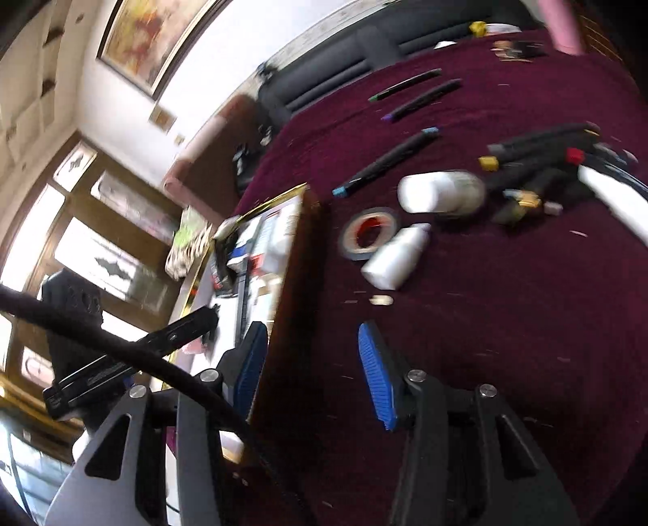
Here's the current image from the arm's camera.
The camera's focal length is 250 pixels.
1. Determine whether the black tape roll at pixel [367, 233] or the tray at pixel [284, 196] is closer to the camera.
the black tape roll
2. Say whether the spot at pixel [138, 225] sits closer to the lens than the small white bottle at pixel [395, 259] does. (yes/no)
no
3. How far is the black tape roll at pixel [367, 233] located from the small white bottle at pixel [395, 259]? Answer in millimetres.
72 mm
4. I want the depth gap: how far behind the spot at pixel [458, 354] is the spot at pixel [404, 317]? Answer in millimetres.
41 mm
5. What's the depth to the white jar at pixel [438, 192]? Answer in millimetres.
162 mm
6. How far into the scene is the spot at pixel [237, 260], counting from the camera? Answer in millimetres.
333 mm
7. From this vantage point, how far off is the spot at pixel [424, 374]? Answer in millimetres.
78 mm
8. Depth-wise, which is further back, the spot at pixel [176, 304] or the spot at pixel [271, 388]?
the spot at pixel [176, 304]
